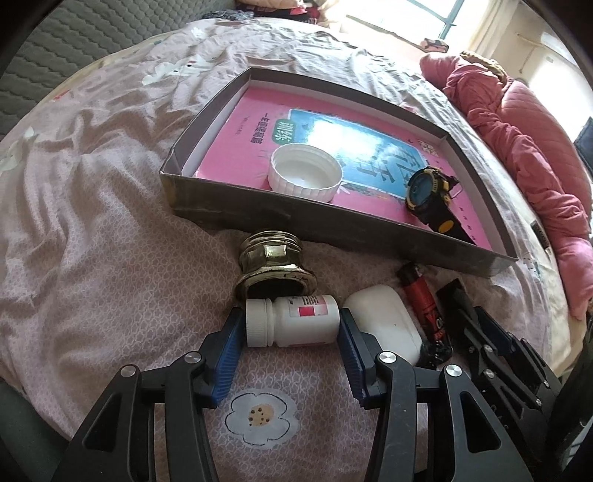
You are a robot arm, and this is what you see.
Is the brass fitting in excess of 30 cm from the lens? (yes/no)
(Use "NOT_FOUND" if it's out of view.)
No.
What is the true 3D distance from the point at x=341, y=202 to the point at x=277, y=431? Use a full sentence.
Measured point to point, the point at x=341, y=202 and the point at x=277, y=431 are 15.0 cm apart.
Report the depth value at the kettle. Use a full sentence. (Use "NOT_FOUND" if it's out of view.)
NOT_FOUND
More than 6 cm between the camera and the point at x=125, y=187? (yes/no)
Yes.
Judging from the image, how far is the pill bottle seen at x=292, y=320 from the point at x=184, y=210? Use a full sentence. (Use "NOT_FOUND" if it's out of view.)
From the pill bottle seen at x=292, y=320 to the point at x=184, y=210 it is 8.9 cm.
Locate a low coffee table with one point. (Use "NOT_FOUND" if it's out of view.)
NOT_FOUND
